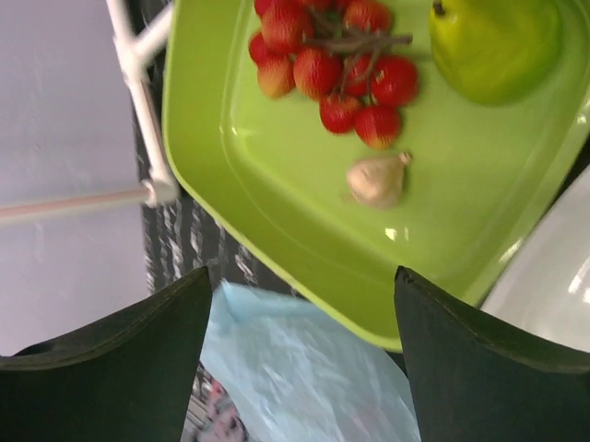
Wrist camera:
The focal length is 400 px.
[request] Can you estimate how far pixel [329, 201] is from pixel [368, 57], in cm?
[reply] 14.4
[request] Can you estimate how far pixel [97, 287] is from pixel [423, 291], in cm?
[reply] 69.8
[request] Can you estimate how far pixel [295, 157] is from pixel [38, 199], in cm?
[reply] 42.7
